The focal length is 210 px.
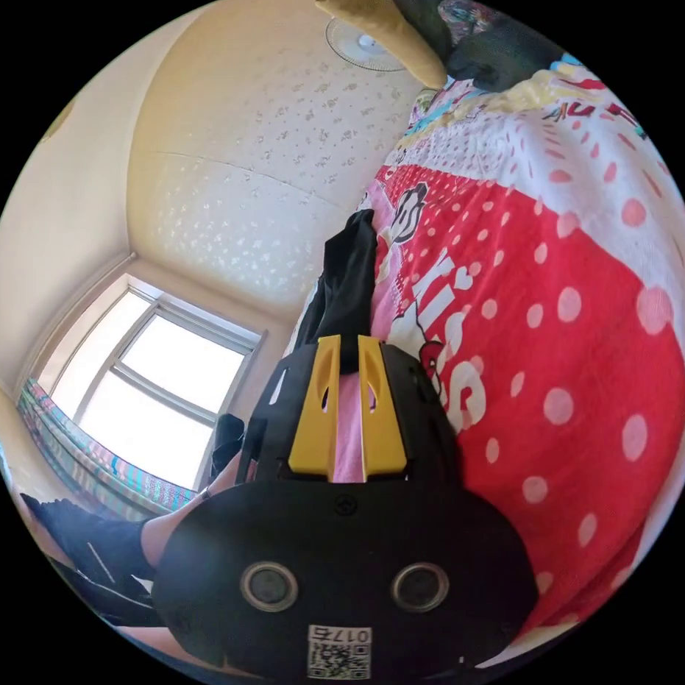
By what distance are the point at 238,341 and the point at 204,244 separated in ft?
3.652

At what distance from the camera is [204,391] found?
5.635 feet

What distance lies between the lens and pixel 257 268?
6.262ft

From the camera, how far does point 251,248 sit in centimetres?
175.6

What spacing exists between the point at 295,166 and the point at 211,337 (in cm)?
187.4

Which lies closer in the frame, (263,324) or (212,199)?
(212,199)

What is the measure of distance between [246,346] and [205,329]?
1.737 ft

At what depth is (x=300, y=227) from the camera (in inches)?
62.81

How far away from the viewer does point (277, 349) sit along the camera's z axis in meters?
2.111

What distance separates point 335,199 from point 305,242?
0.466 metres

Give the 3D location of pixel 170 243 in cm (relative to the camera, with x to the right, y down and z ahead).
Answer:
(-195.7, -112.5, 169.9)

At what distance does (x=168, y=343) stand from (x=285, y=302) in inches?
55.62

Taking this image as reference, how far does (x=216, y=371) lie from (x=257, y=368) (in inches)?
18.77

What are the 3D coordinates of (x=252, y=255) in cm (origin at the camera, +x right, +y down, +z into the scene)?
(-87.9, -85.0, 181.1)

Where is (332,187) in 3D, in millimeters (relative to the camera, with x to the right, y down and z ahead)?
(-76, -1196, 1332)

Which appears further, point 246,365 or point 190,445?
point 246,365

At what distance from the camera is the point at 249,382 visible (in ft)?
5.900

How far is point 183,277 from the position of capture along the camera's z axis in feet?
6.545

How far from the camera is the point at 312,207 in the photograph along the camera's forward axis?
57.54 inches

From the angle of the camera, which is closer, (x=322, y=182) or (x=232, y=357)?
(x=322, y=182)

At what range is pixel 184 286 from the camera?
1.954m
